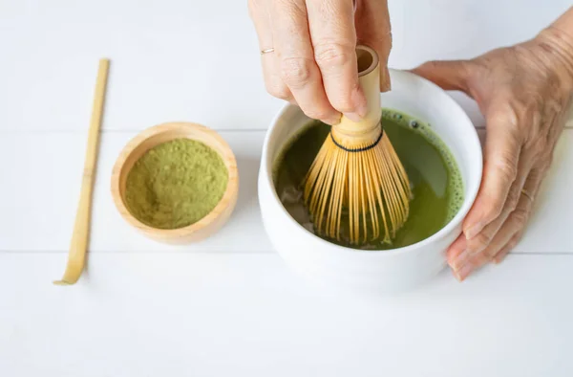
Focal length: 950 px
Q: I'd like to know the width of the bamboo whisk. (Unit: cm) Roughly is fine. Format: JSON
A: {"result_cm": 6}
Q: Find the bigger object: the bamboo tea scoop or the bamboo whisk. Format: JSON
A: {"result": "bamboo tea scoop"}
Q: Give your best guess for how wide the white ceramic bowl seen at (373, 261) is. (Unit: cm) Roughly is fine. Format: JSON
A: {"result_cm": 14}
Q: Is the width of the wooden bowl seen at (162, 138) above 17 cm? Format: JSON
A: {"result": false}
Q: What distance is there between the wooden bowl seen at (162, 138) and the bamboo tea scoop seen at (86, 185), in cm? Roughly is fine. Format: JSON
A: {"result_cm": 7}
Q: How far does the camera sit from the wooden bowl seen at (162, 138), in cm? Roughly is fine. Format: JSON
A: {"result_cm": 67}
